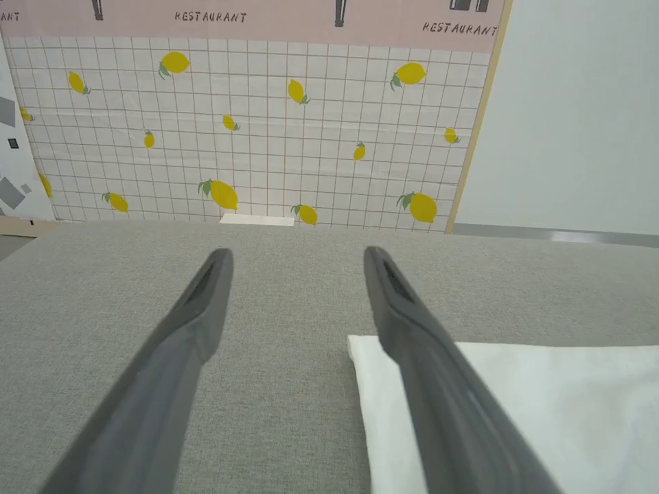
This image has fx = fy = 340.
Pixel column 412, row 215 is more remote from the camera than pixel column 200, row 68 by 23.8 cm.
The range from the camera to the lemon-patterned panel located at column 260, row 138 is 92.0 cm.
The straight-line distance between pixel column 270, row 471 and the lemon-patterned panel located at column 260, row 138 is 85.6 cm.
